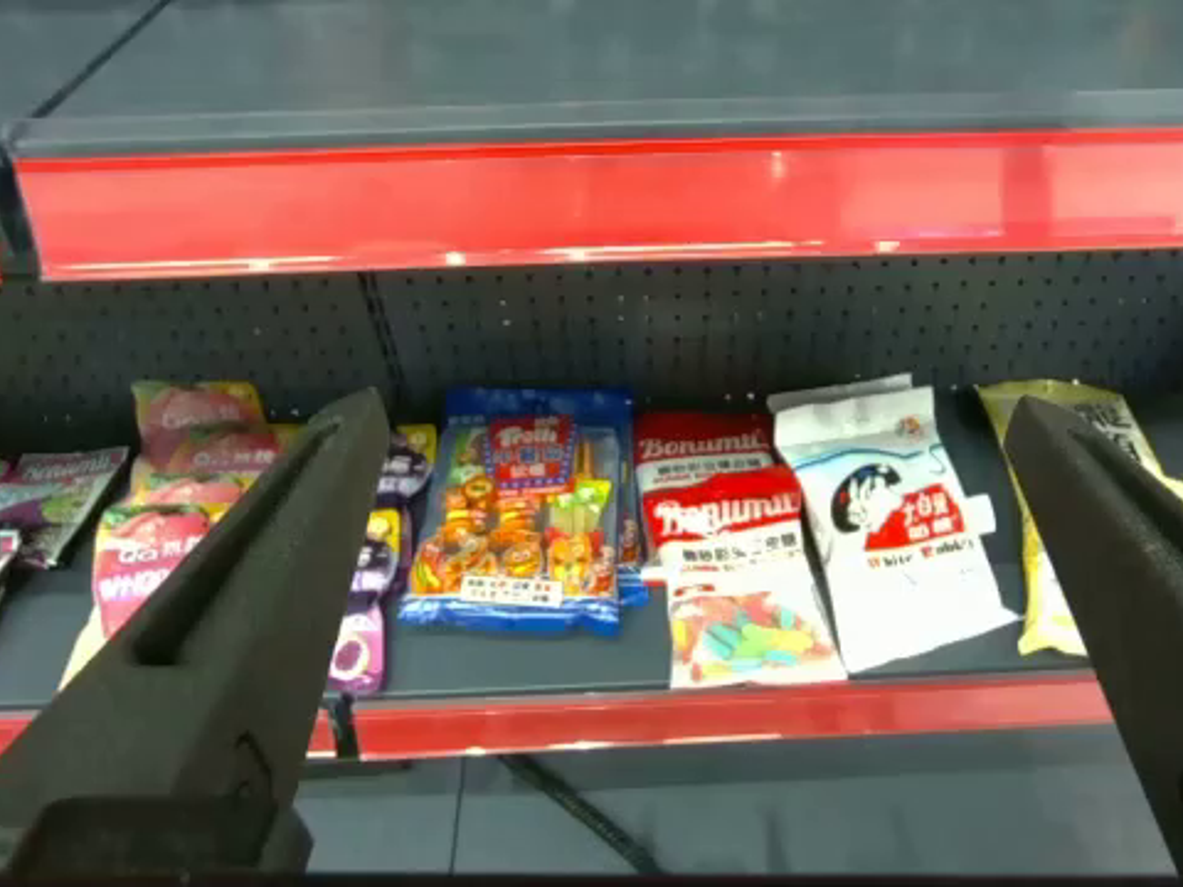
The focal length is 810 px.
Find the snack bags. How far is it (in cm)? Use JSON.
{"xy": [521, 506], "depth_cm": 64.9}
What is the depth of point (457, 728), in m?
0.575
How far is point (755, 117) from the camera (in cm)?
27.1
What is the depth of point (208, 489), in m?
0.683
